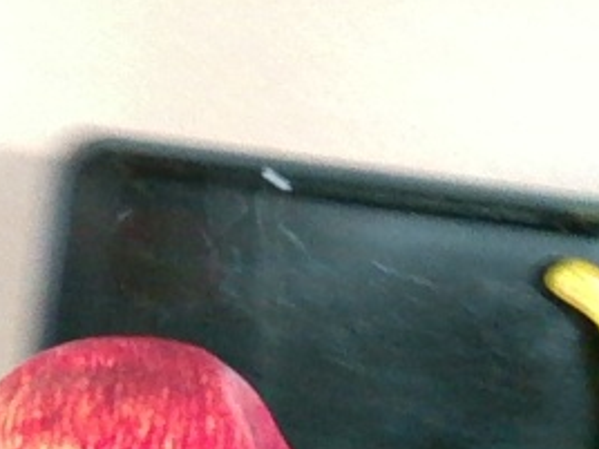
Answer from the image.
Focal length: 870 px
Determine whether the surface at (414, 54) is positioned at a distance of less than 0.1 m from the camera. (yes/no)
No
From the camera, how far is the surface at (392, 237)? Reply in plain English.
The camera is 0.342 m from the surface at (392, 237).
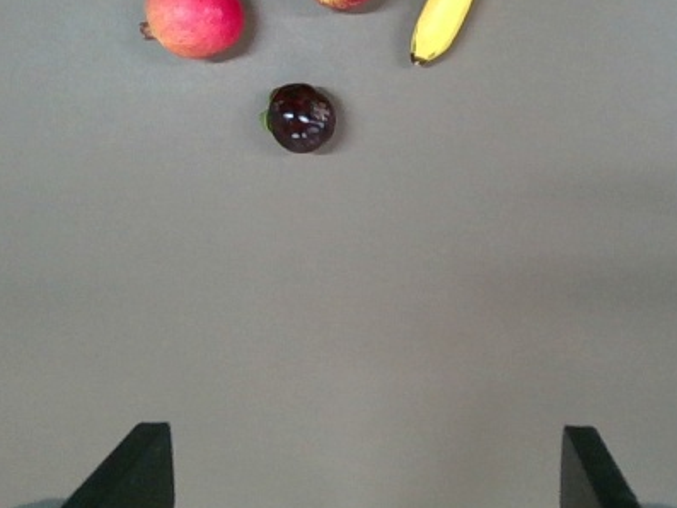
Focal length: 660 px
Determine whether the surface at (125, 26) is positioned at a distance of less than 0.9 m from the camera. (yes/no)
Yes
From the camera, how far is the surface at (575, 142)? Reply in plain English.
The camera is 0.581 m from the surface at (575, 142).
